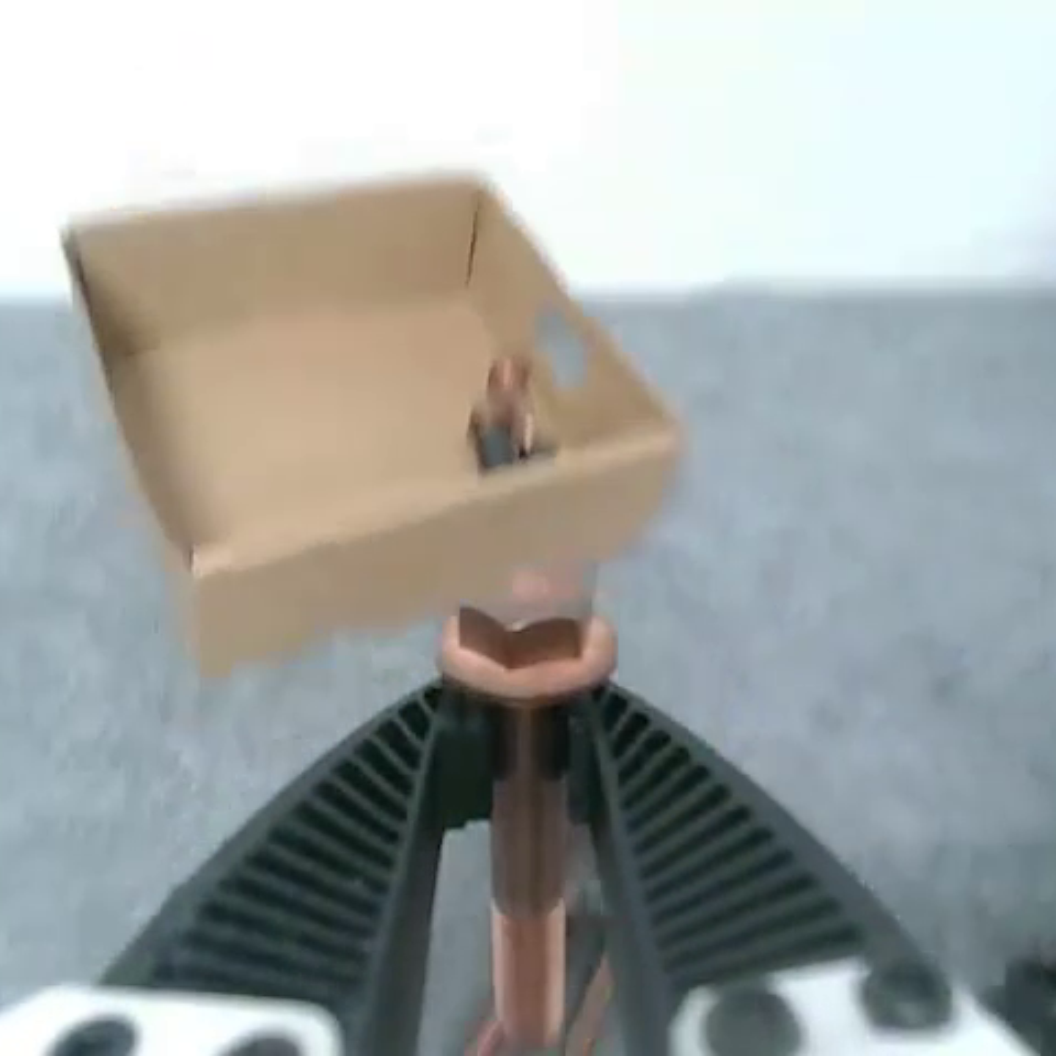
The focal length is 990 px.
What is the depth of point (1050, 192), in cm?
60.0
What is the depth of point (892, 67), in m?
0.50
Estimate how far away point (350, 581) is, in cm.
34.7
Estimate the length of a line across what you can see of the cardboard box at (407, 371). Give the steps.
Physical size: about 20.1 cm
Edges: (130, 459), (586, 316)
Apparent size = sqrt((586 - 130)^2 + (459 - 316)^2) = 478 px
